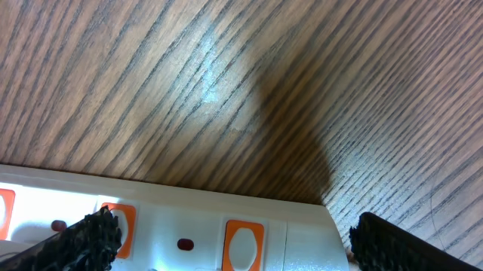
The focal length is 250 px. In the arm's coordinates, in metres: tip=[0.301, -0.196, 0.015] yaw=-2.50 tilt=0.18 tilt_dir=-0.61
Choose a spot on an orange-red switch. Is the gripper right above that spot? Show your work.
Orange-red switch: at (244, 242)
Spot straight below the gripper: (239, 216)
Error right in the image ≈ 0.002 m
Error up in the image ≈ -0.010 m
Image right, in the arm's axes = (cos(yaw), sin(yaw)) = (cos(-2.50), sin(-2.50)) = (-0.801, -0.598)
Image up, in the arm's axes = (-sin(yaw), cos(yaw)) = (0.598, -0.801)
Move = error right · image right + error up · image up = 0.002 · (-0.801, -0.598) + (-0.010) · (0.598, -0.801) = (-0.008, 0.007) m
Goal = tip + move = (0.301, -0.196) + (-0.008, 0.007) = (0.293, -0.189) m
Length of the move = √((-0.008)² + 0.007²) = 0.011 m
Lined up (within 0.02 m)? 0.011 < 0.02, so yes
